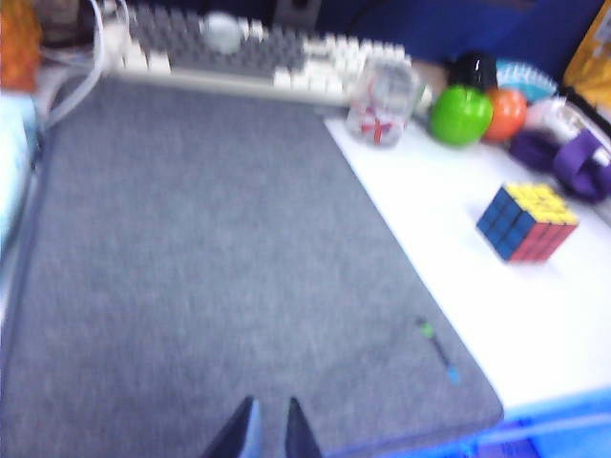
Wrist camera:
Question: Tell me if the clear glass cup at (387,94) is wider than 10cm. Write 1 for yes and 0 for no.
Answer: 0

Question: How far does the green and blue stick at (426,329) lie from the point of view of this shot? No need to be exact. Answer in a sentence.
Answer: The green and blue stick at (426,329) lies at roughly 30cm from the camera.

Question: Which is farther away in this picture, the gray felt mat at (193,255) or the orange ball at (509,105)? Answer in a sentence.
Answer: Ranking the gray felt mat at (193,255) and the orange ball at (509,105) by depth, the farther comes out as the orange ball.

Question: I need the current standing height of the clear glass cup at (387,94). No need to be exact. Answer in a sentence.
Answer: In this pose, the height of the clear glass cup at (387,94) is 8cm.

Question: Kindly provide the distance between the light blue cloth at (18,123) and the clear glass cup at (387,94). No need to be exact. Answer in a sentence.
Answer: The distance of the light blue cloth at (18,123) from the clear glass cup at (387,94) is about 36cm.

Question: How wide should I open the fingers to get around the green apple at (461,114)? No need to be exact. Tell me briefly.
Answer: The width of the green apple at (461,114) is 8cm.

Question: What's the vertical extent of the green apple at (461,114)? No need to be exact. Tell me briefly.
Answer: As it sits, the green apple at (461,114) is 7cm tall.

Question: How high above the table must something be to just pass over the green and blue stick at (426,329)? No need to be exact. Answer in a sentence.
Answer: The top of the green and blue stick at (426,329) is 3cm above the table.

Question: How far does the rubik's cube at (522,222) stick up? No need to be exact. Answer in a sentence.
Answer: In this pose, the height of the rubik's cube at (522,222) is 6cm.

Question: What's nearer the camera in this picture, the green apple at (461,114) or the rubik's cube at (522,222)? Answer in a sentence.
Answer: Of the rubik's cube at (522,222) and the green apple at (461,114), the one nearer the lens is the rubik's cube.

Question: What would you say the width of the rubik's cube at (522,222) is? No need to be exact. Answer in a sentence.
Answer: The real-world width of the rubik's cube at (522,222) is close to 8cm.

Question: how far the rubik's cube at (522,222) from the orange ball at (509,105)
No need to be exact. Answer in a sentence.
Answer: Measured point to point, the rubik's cube at (522,222) and the orange ball at (509,105) are 27cm apart.

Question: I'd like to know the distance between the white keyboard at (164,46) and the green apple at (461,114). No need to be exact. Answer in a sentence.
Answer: The vector from the white keyboard at (164,46) to the green apple at (461,114) has a length of 38cm.

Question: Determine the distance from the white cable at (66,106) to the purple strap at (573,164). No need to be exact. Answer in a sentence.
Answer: The real-world distance between the white cable at (66,106) and the purple strap at (573,164) is approximately 57cm.

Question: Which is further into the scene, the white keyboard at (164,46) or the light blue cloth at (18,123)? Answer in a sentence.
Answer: Given the white keyboard at (164,46) and the light blue cloth at (18,123), the farther one from the lens is the white keyboard.

